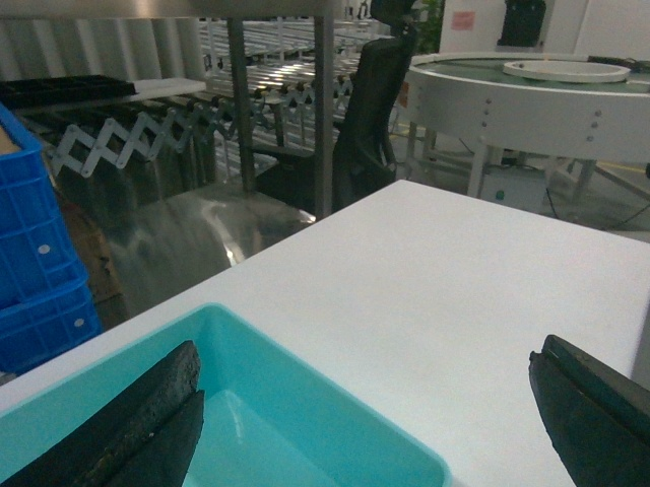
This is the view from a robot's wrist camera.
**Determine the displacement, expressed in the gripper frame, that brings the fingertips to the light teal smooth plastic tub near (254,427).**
Left 7.9 cm, down 24.7 cm and forward 15.9 cm

